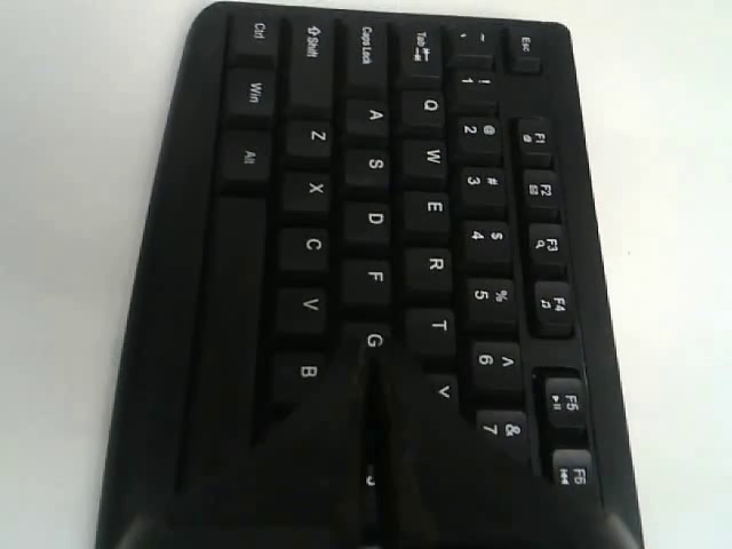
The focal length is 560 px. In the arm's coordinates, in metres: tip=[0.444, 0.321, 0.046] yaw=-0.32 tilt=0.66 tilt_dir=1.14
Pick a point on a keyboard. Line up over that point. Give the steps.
Keyboard: pixel (372, 180)
Where the gripper would land: (356, 413)
Gap right in the picture: about 0.004 m
Gap up in the picture: about 0.072 m
Picture right, in the arm's axes = (cos(yaw), sin(yaw)) = (cos(-0.32), sin(-0.32)) = (0.949, -0.315)
Picture up, in the arm's axes = (-sin(yaw), cos(yaw)) = (0.315, 0.949)
Move = gap right * picture right + gap up * picture up = 0.004 * (0.949, -0.315) + 0.072 * (0.315, 0.949) = (0.026, 0.067) m
New position = tip + move = (0.444, 0.321) + (0.026, 0.067) = (0.470, 0.388) m
Distance to move = sqrt(0.026^2 + 0.067^2) = 0.072 m
Lined up already (within 0.02 m)? 0.072 >= 0.02, so no
